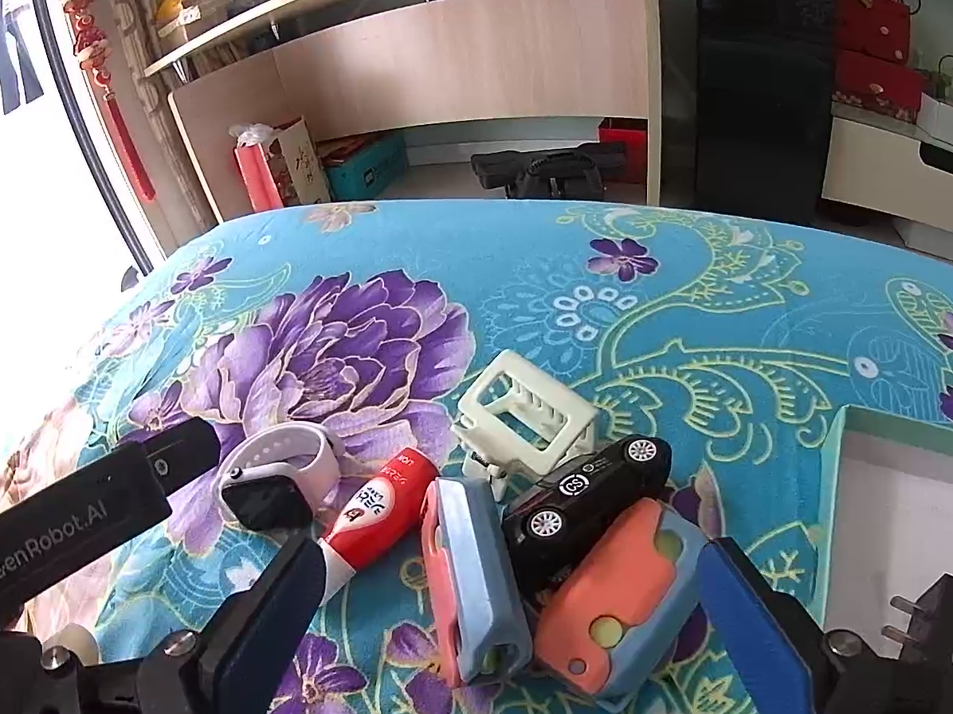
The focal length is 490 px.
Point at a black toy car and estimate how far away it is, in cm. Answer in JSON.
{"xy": [573, 505], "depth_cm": 15.6}
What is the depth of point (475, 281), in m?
0.293
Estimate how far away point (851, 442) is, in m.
0.171
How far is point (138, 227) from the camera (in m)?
1.122
